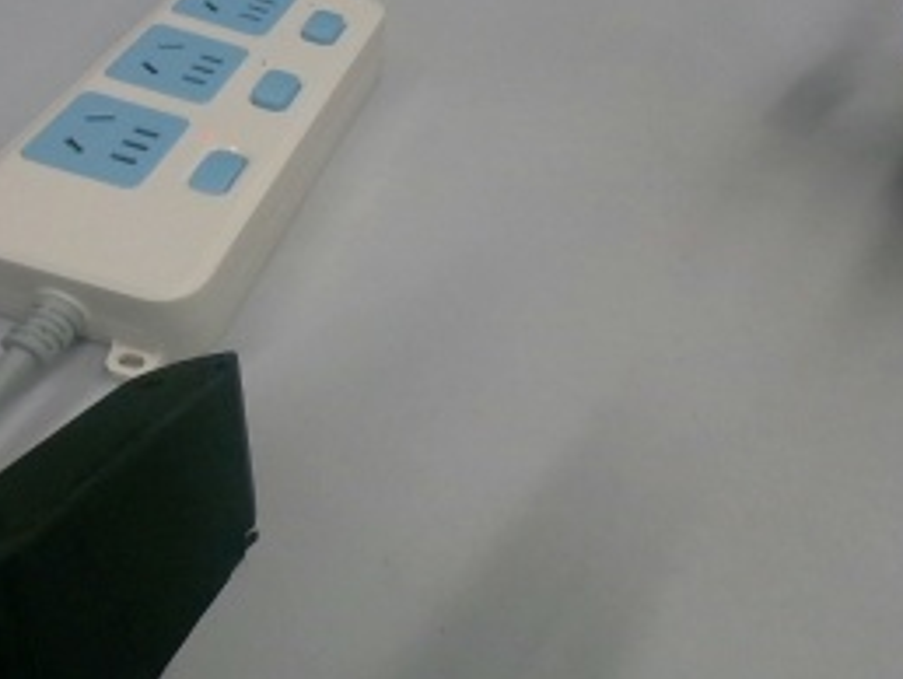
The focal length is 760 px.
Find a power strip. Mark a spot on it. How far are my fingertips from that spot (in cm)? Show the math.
Where the fingertips would meet: at (607, 379), depth ≈ 11.4 cm
Power strip: at (124, 215), depth ≈ 20.4 cm
Forward = object depth − fingertip depth = 20.4 − 11.4 = 9.0 cm
Right of the fingertips ≈ -12.3 cm
Down from the fingertips ≈ -3.8 cm
Total distance = √(forward² + right² + down²) = √(9.0² + (-12.3)² + (-3.8)²) = 15.7 cm
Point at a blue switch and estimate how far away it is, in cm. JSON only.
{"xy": [218, 166], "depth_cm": 22.2}
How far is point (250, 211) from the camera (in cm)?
21.5
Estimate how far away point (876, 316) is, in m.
0.288
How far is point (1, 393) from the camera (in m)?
0.180
